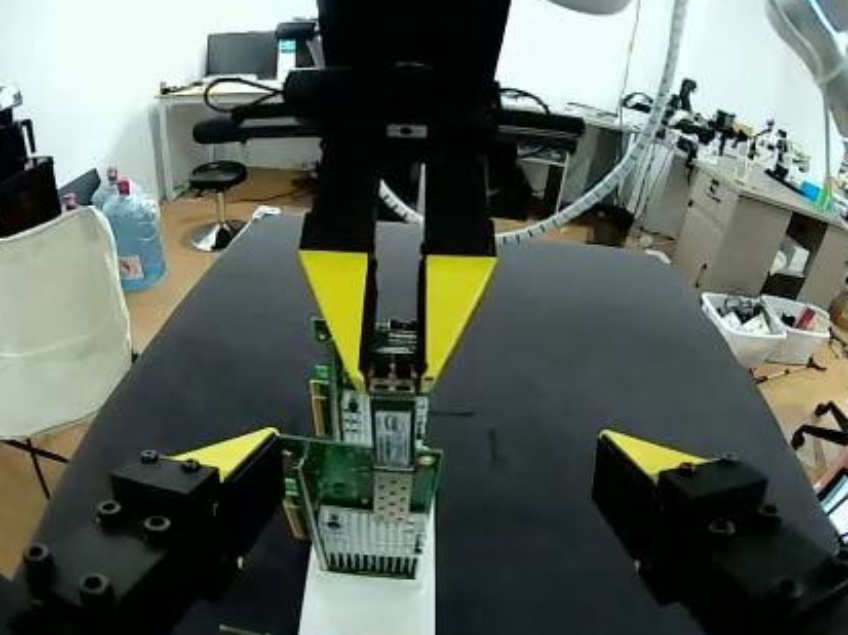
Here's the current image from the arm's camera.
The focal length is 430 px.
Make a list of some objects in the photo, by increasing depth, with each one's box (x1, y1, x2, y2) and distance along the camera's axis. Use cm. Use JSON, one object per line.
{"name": "large water bottle", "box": [103, 179, 166, 290], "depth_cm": 151.9}
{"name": "white storage bin", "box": [702, 294, 784, 368], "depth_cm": 152.6}
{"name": "white storage bin", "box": [762, 296, 830, 366], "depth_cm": 156.7}
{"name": "black stool", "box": [187, 160, 248, 251], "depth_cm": 185.9}
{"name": "black computer monitor", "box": [205, 31, 279, 78], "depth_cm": 256.1}

